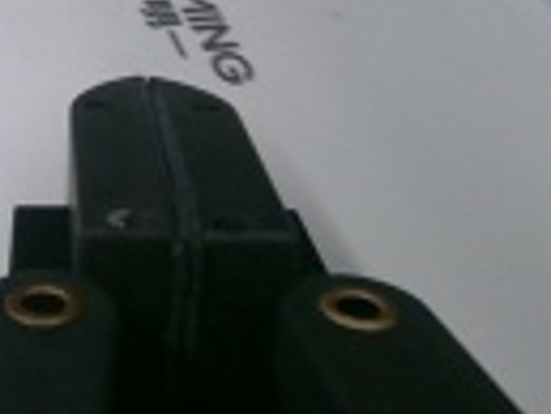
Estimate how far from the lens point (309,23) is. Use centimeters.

16.5 cm, roughly.

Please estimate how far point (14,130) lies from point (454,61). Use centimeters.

Around 7.6 cm, point to point.

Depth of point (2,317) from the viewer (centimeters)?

Point (2,317) sits about 6.9 cm away.

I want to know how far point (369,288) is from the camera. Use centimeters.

8.0 cm or so.

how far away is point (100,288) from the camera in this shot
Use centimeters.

Close to 7.4 cm.

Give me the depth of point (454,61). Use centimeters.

Roughly 16.5 cm from the viewpoint.

